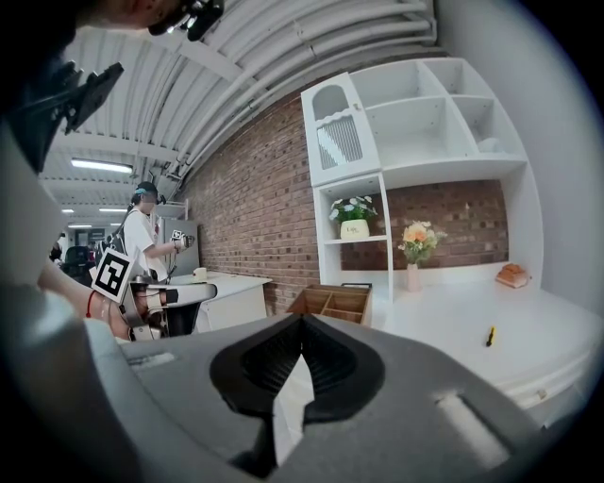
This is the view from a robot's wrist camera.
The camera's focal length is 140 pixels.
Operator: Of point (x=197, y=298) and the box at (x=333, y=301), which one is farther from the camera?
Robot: The box at (x=333, y=301), I'd say.
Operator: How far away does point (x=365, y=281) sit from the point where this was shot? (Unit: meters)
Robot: 0.717 m, roughly.
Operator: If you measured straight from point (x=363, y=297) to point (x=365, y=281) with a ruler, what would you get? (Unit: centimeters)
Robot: roughly 44.2 cm
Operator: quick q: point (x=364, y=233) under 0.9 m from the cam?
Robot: yes
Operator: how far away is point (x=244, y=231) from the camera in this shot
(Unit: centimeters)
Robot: That's 135.5 cm.
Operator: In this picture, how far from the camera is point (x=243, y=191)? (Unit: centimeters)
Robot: I'd say 136.2 cm.
